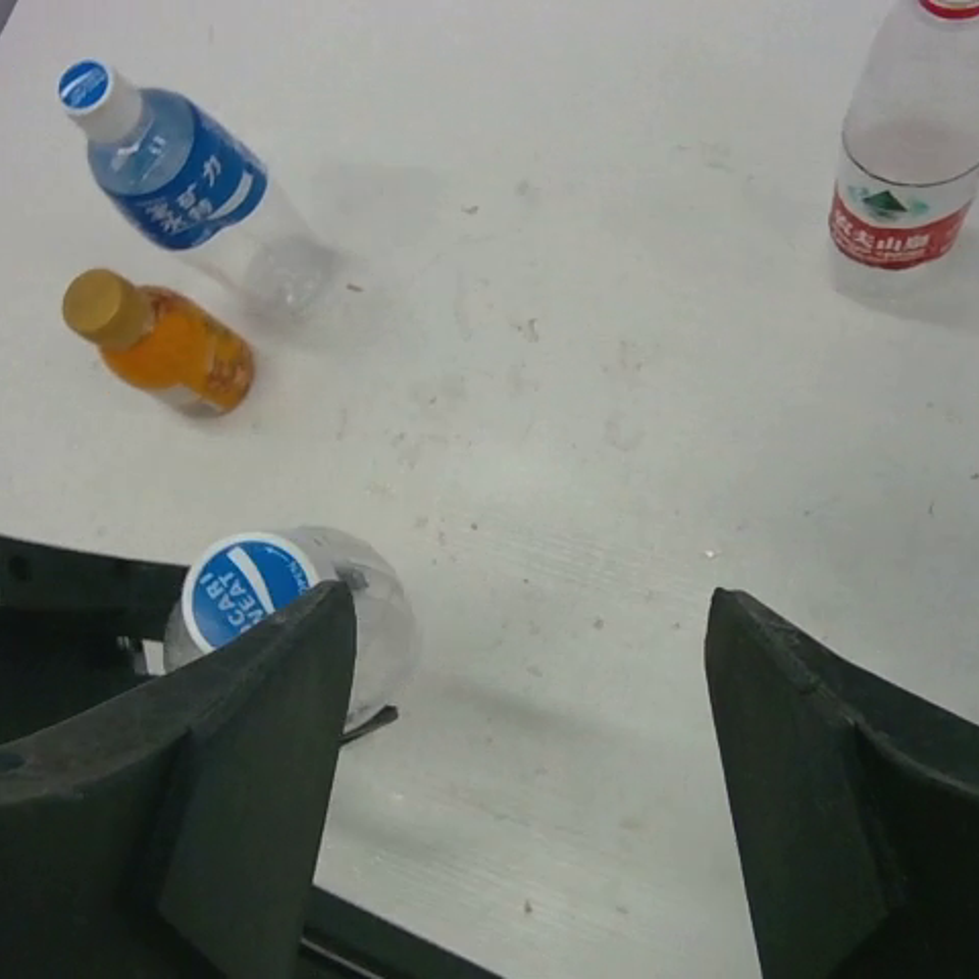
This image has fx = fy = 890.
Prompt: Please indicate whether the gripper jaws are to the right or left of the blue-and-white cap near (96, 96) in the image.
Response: Right

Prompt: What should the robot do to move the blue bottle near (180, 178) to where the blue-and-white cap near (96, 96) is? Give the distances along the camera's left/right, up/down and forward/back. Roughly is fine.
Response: Left 19 mm, then up 21 mm, then back 45 mm

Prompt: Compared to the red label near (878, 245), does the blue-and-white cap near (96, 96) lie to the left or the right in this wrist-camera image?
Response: Left

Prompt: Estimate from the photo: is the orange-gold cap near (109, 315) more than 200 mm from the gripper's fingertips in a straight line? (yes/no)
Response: Yes

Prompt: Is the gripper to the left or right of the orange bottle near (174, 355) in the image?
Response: Right

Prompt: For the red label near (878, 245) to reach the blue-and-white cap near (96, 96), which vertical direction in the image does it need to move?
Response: Up

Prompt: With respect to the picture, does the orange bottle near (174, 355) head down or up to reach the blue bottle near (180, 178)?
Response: Up

